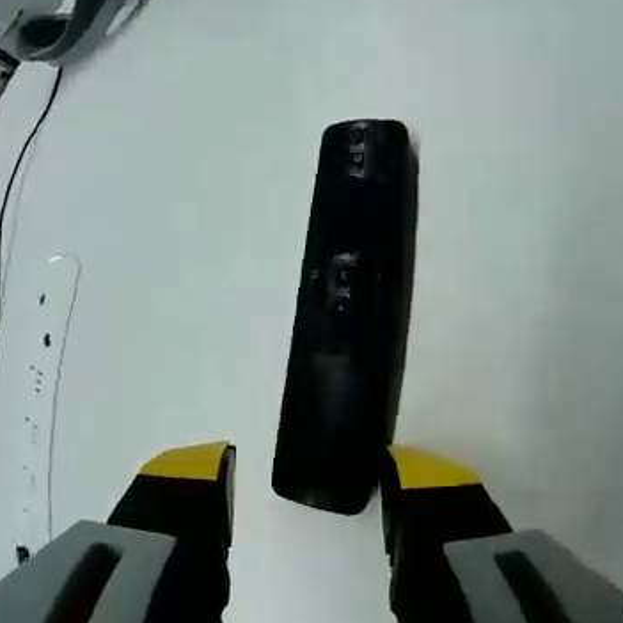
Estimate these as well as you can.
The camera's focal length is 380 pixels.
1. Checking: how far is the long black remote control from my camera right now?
approximately 0.130 metres
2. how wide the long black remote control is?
approximately 0.042 metres
